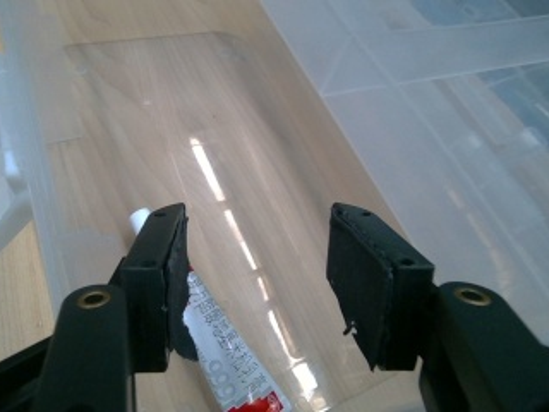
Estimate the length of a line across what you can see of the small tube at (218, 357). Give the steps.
Actual span ≈ 2.4 cm
Edges: (203, 369), (242, 340)
Apparent span = √((242 - 203)² + (369 - 340)²) = 49 px
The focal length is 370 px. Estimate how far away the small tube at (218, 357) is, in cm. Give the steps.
Distance from the camera = focal length × actual span / apparent span = 370 × 2.4 / 49 = 18.1 cm
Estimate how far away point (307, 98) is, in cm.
31.4
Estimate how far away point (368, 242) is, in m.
0.081
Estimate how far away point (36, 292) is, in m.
0.204
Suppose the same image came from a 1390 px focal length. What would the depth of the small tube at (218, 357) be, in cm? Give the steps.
Distance from the camera = focal length × actual span / apparent span = 1390 × 2.4 / 49 = 68.1 cm
